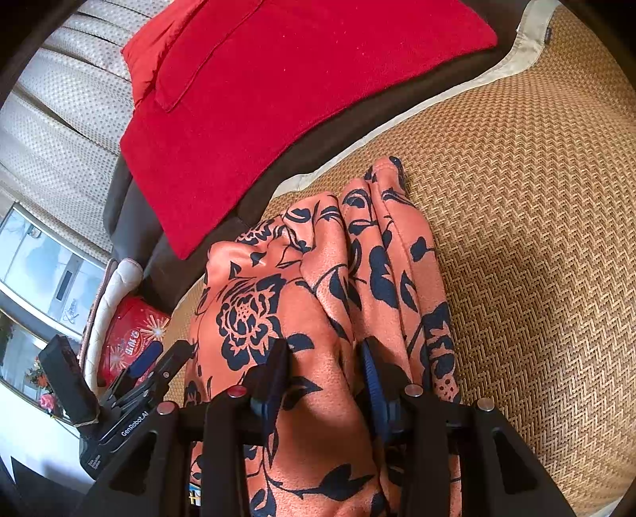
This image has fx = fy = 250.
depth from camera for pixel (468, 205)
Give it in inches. Pixel (468, 205) sits about 6.2 in away.
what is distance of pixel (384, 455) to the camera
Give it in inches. About 3.4 in from the camera.
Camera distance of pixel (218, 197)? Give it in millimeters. Close to 463 mm.
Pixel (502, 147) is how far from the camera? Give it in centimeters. It's 14.6 cm away.
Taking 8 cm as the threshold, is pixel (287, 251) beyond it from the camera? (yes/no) yes
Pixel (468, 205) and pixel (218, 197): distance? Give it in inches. Straight line: 18.2 in.
